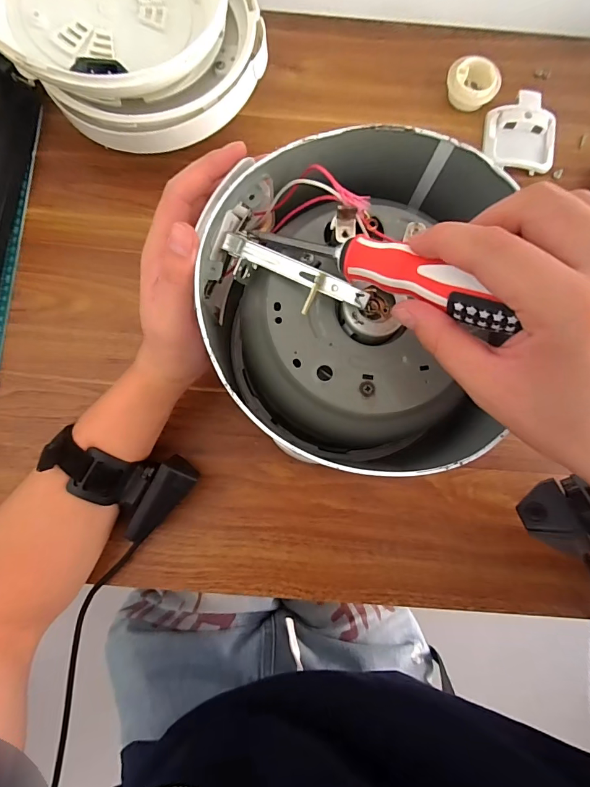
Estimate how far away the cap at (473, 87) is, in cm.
42.3
